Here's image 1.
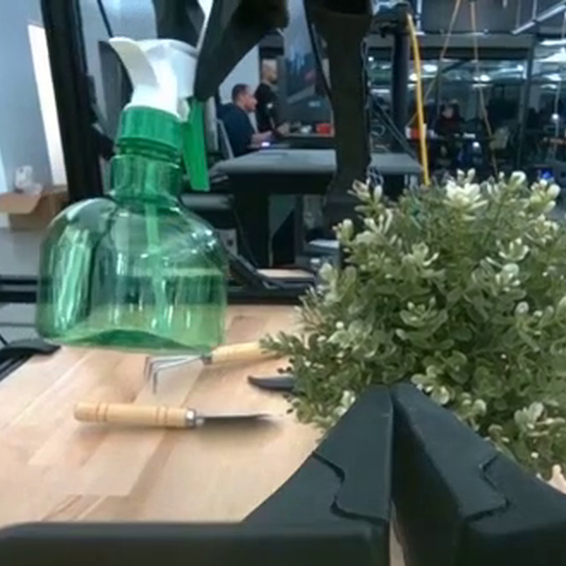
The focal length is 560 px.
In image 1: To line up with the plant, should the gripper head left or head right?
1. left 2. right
2. right

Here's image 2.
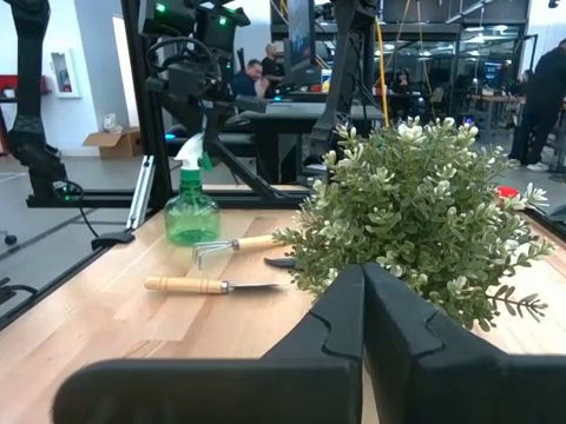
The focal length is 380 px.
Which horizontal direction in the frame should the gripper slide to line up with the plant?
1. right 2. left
1. right

